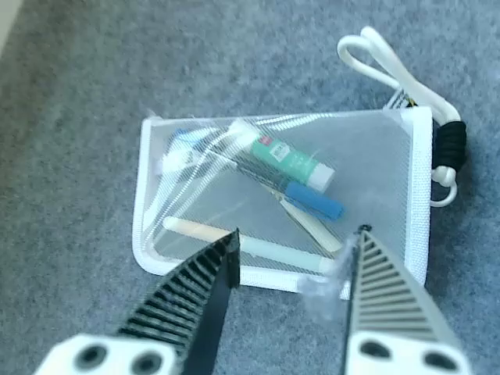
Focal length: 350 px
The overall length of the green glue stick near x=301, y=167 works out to nine centimetres.
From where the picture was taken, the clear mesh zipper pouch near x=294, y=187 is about twenty-six centimetres away.
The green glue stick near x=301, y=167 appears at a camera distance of twenty-six centimetres.
